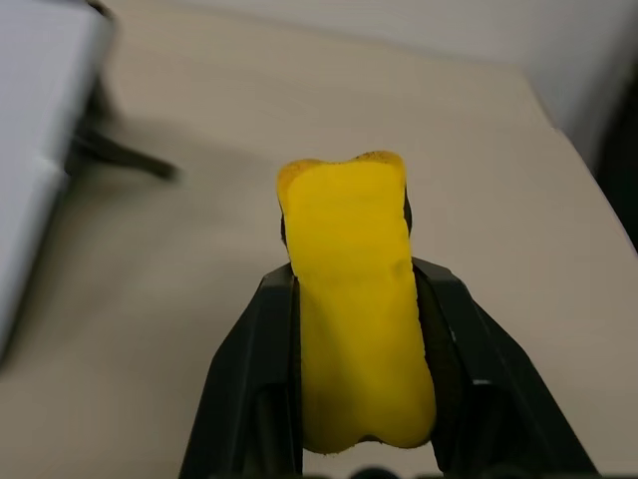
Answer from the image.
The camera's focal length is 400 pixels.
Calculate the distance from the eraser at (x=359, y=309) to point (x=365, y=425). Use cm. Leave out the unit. 2.1
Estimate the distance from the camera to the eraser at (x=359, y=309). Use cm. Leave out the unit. 7.7
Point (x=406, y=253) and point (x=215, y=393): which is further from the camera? point (x=406, y=253)
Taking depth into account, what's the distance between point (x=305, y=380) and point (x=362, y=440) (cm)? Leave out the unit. 1.5
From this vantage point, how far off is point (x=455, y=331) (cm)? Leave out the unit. 6.6
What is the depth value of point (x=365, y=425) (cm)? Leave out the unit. 7.0
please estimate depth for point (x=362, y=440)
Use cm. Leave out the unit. 7.0
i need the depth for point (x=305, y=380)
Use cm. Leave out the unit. 7.4
